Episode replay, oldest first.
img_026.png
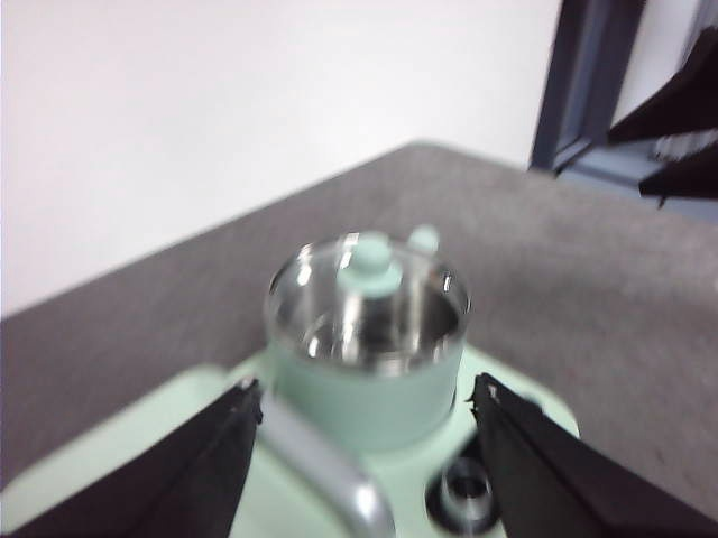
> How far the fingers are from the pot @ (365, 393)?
About 223 millimeters.
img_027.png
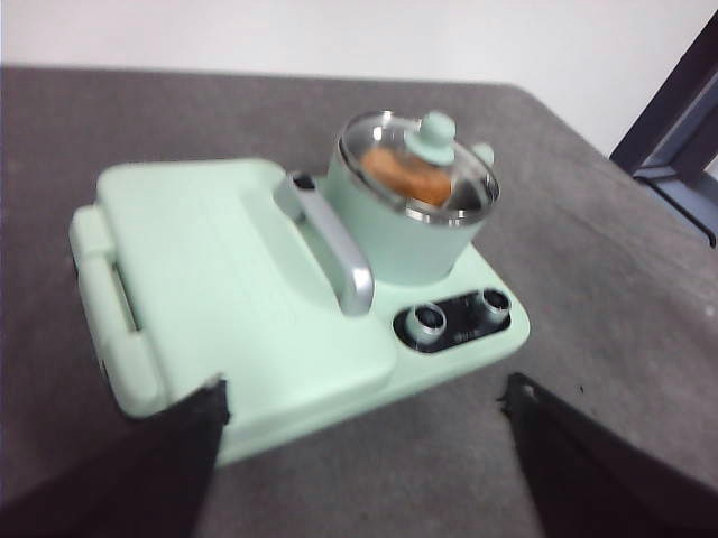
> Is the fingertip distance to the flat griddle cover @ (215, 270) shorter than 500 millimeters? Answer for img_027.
Yes.
